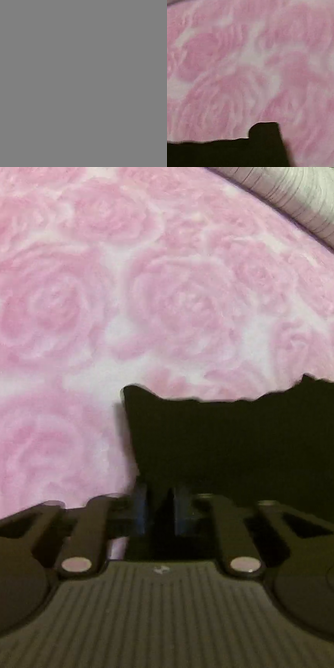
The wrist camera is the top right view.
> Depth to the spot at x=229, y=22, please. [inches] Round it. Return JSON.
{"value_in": 14}
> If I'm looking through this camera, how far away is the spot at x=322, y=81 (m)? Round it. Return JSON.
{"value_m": 0.20}
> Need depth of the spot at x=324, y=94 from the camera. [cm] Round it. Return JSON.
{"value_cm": 19}
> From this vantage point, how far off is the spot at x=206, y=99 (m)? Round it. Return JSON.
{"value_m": 0.25}
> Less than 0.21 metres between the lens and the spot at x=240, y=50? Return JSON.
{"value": false}
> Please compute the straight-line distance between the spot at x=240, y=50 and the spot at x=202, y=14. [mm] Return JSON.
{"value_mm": 192}
